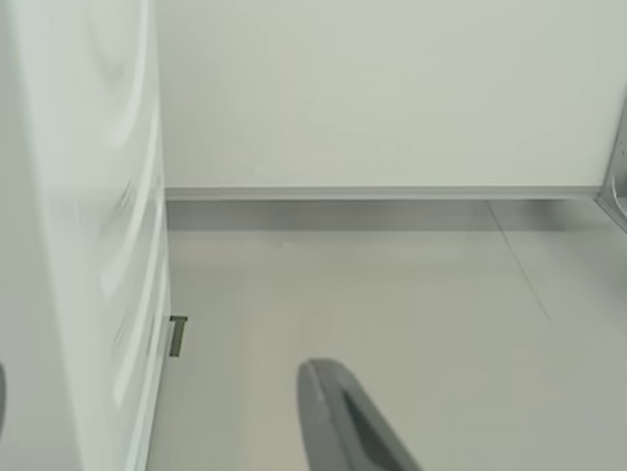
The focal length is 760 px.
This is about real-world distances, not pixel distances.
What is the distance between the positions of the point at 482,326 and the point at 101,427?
574 millimetres

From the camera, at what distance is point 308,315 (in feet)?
3.043

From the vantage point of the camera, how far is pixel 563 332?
0.927m

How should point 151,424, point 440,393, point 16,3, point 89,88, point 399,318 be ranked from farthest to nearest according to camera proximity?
point 399,318
point 440,393
point 151,424
point 89,88
point 16,3

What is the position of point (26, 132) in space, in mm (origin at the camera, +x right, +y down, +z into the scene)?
(-122, -47, 320)

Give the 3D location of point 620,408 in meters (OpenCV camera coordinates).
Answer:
(0.294, 0.172, 0.809)

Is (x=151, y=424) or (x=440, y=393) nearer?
(x=151, y=424)

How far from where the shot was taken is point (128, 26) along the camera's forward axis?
545 mm

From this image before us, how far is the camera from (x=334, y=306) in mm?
949

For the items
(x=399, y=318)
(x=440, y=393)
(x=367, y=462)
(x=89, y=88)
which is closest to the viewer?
(x=367, y=462)

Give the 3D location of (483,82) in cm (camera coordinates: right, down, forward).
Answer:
(19.0, -17.5, 100.3)

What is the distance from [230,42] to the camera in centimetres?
94.4

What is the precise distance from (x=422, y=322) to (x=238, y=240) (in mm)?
292

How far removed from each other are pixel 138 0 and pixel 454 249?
24.09 inches

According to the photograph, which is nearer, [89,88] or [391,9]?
[89,88]

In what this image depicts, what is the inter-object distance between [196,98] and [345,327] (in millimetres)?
336

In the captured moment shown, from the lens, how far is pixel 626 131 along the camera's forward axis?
3.439 ft

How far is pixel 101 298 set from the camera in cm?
45.4

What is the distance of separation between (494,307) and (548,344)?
0.081 meters

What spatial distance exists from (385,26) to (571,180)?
1.040ft

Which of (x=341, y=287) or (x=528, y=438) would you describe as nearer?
(x=528, y=438)

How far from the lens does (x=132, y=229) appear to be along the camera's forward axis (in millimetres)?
577

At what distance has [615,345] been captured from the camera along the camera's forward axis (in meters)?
0.905
